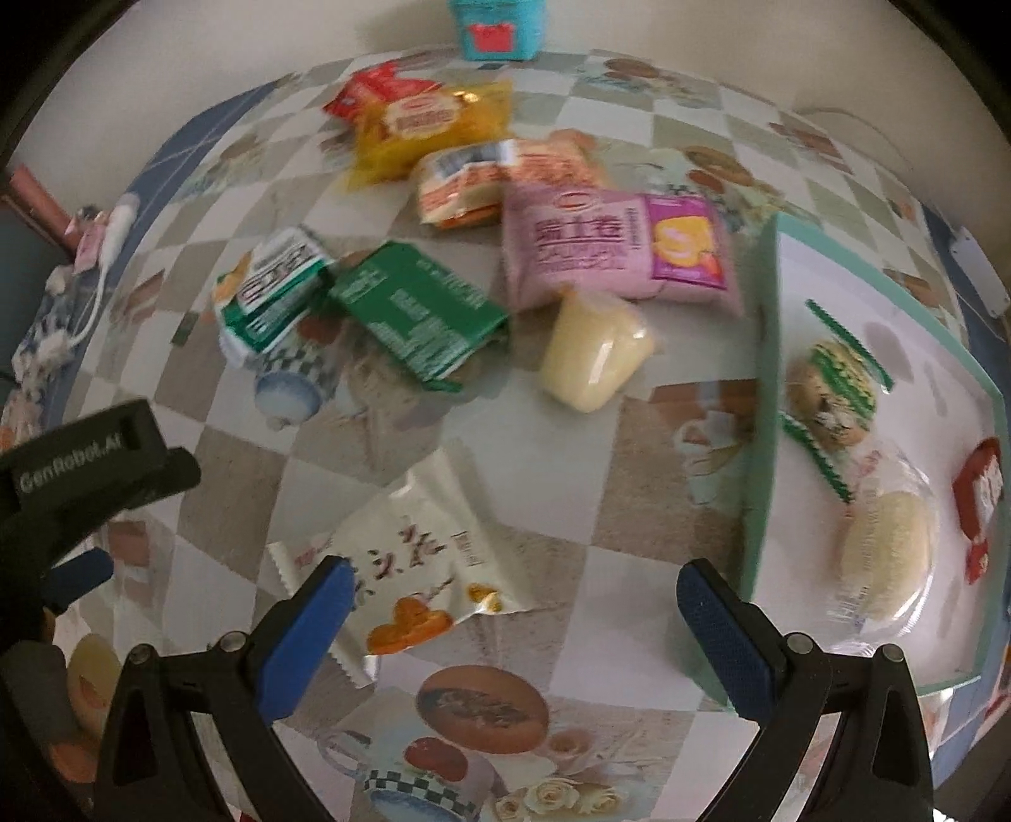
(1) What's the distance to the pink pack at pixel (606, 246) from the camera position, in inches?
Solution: About 5.3 inches from the camera.
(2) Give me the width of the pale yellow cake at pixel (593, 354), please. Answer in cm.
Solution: roughly 3.3 centimeters
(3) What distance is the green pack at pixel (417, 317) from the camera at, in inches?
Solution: 5.4 inches.
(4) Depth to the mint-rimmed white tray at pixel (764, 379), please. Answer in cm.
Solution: 14.0 centimeters from the camera.
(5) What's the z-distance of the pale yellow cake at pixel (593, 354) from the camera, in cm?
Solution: About 12.6 centimeters from the camera.
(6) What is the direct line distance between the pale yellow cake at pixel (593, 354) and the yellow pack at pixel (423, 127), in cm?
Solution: Around 16.2 centimeters, point to point.
